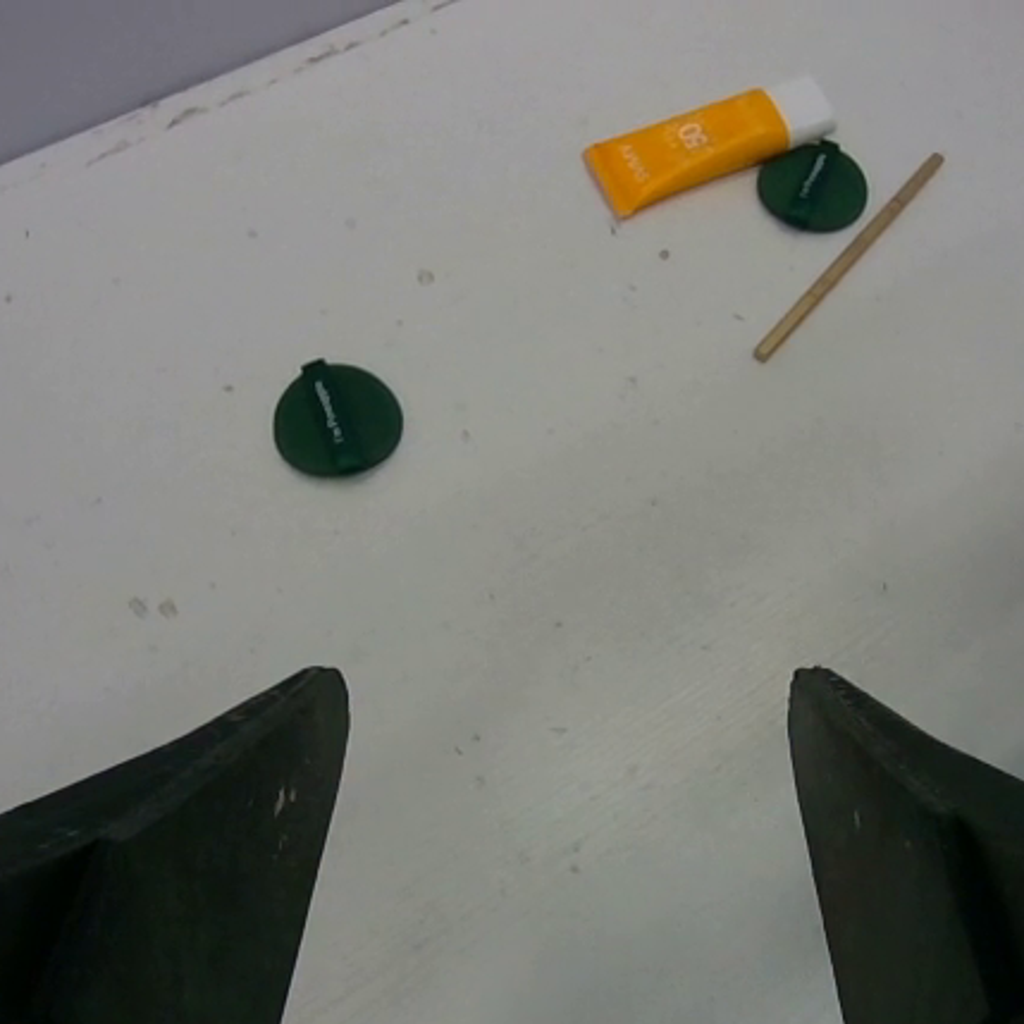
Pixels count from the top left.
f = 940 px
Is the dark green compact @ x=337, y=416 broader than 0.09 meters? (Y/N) N
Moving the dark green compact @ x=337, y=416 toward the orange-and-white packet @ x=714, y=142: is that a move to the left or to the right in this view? Right
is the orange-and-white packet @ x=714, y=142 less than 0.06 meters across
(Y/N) Y
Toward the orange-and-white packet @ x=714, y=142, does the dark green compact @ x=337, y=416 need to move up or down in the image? Up
